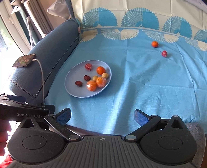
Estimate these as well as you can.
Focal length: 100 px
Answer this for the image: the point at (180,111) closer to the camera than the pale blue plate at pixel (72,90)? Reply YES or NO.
YES.

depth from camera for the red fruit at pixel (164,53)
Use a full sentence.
The distance from the camera to the red fruit at pixel (164,53) is 38.0 centimetres.

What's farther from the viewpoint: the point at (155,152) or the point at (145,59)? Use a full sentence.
Of the point at (155,152) and the point at (145,59), the camera is farther from the point at (145,59).

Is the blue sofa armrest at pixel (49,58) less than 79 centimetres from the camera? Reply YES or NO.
YES.

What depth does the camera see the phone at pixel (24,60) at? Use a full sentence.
The distance from the camera to the phone at pixel (24,60) is 33.4 centimetres.

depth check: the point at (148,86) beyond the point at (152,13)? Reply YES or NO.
NO.

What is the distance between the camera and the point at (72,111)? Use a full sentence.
Along the camera's viewing axis, the point at (72,111) is 33.1 centimetres out.

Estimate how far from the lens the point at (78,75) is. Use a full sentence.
The range from the camera to the point at (78,75) is 41.9 centimetres.

